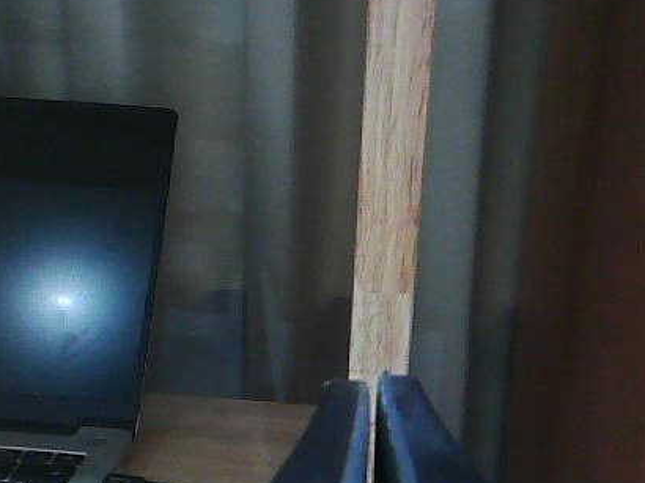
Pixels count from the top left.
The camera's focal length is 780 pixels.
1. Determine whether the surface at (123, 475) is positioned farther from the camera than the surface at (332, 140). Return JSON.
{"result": false}
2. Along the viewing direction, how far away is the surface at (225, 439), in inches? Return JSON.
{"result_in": 20.1}
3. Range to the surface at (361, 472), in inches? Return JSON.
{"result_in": 3.6}
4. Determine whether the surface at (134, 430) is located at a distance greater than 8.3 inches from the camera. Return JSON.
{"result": true}
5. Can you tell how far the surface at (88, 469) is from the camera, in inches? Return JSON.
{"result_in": 17.9}
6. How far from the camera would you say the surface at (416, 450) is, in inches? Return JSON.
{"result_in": 3.7}
